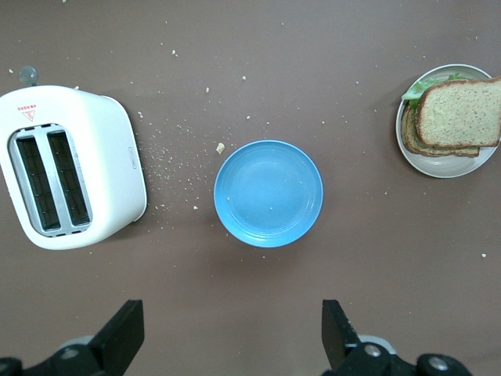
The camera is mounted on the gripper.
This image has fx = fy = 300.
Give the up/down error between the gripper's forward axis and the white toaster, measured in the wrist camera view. 78 mm up in the tool frame.
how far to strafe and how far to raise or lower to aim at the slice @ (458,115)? Move the gripper 307 mm right and 148 mm up.
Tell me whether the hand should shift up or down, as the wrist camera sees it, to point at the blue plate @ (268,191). Direction: up.
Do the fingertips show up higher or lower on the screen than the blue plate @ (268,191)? In the image, the fingertips appear lower than the blue plate @ (268,191).
